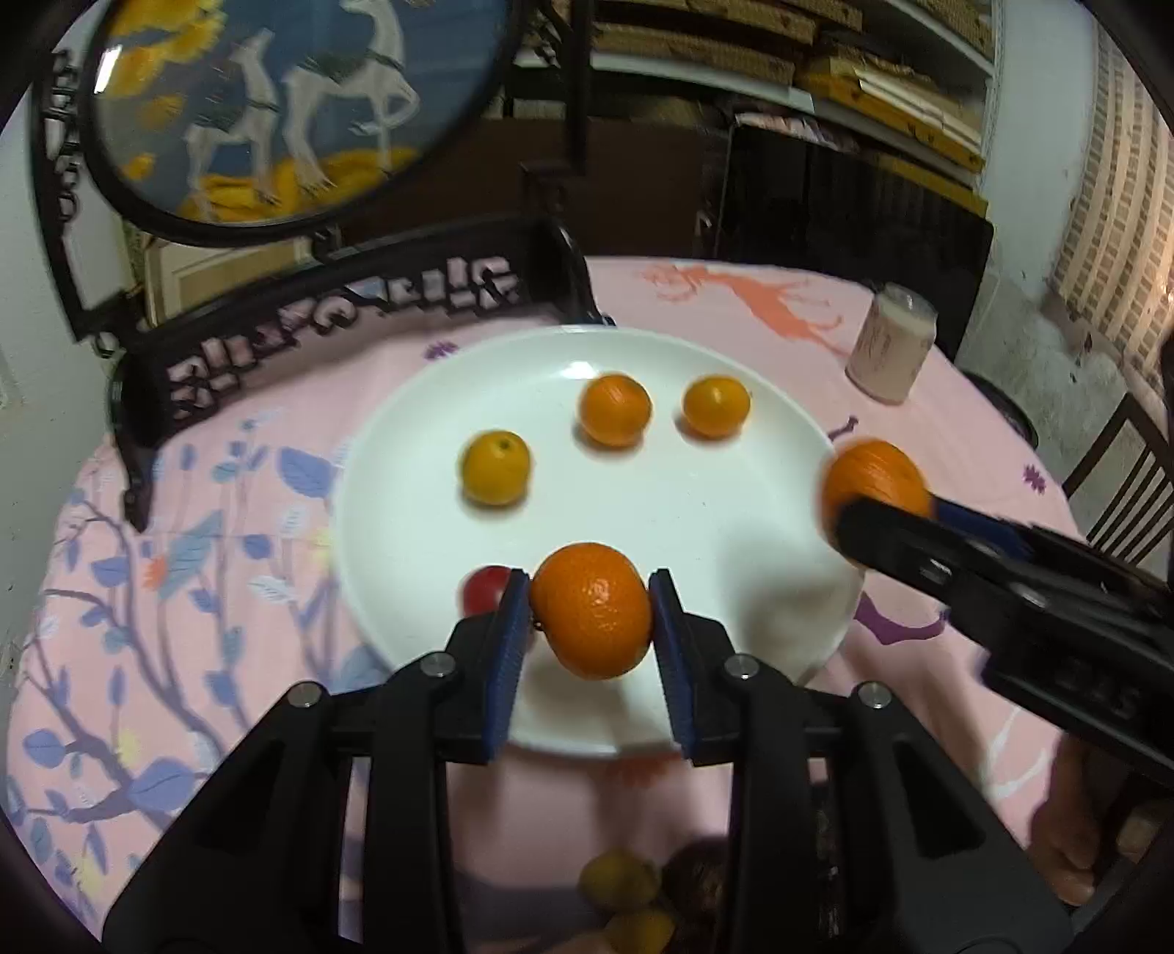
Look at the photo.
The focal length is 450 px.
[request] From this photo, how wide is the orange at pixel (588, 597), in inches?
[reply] about 1.1 inches
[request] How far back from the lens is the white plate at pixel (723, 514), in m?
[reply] about 0.227 meters
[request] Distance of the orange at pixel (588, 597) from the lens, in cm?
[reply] about 10.7 centimeters
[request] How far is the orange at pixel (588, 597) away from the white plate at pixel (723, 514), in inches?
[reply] about 5.5 inches
